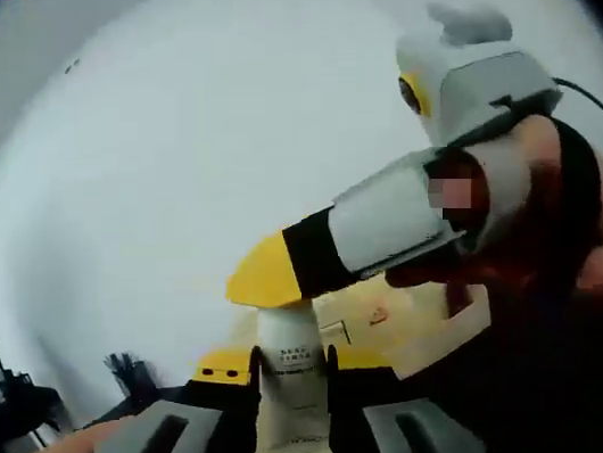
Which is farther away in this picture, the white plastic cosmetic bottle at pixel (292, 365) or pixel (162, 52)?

Farther: pixel (162, 52)

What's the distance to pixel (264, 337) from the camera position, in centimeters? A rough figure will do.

Estimated at 10 centimeters.

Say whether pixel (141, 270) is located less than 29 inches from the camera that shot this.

yes

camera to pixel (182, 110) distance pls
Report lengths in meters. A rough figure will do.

Roughly 0.53 meters from the viewpoint.

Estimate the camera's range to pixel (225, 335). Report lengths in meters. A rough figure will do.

About 0.47 meters from the camera.

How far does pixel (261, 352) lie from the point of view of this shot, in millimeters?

Pixel (261, 352) sits about 103 millimeters away.

